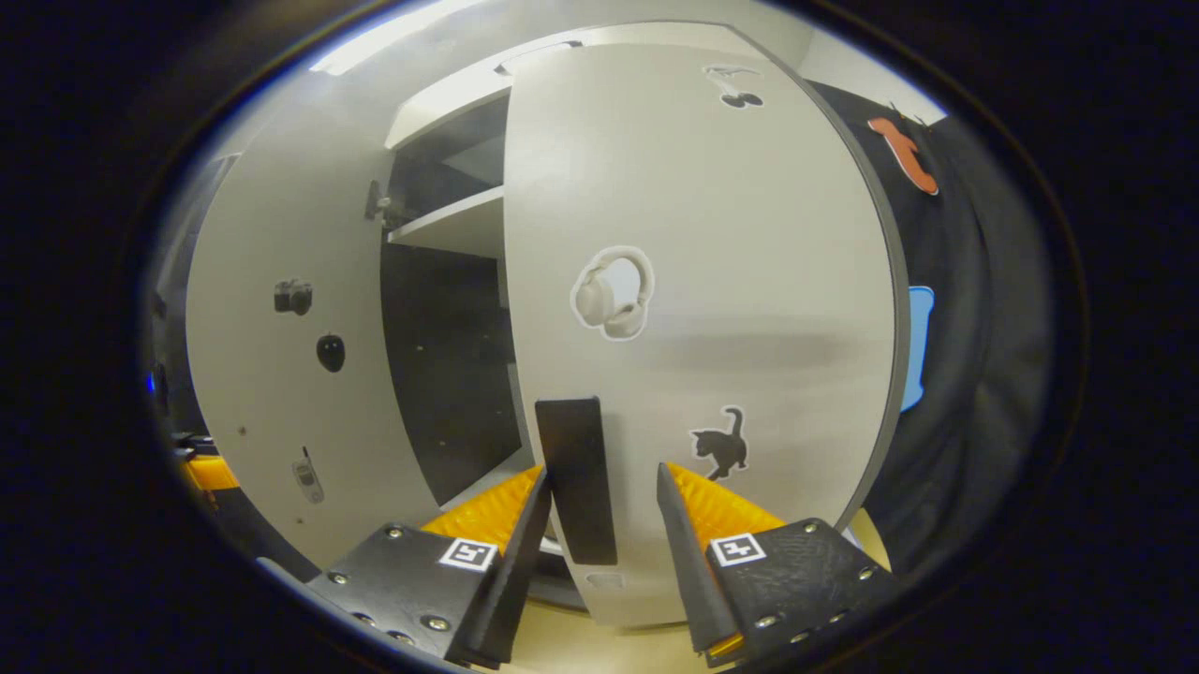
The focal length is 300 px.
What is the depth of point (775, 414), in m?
0.154
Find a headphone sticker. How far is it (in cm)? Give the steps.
Pixel: (618, 319)
Endpoints: (575, 283), (649, 299)
Size in the image = √((649 − 575)² + (299 − 283)²) = 76 px
Actual size ≈ 4.5 cm
Distance from the camera = focal length × actual size ÷ size in the image = 300 × 4.5 ÷ 76 = 17.8 cm
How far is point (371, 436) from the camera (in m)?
0.252
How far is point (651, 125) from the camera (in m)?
0.147
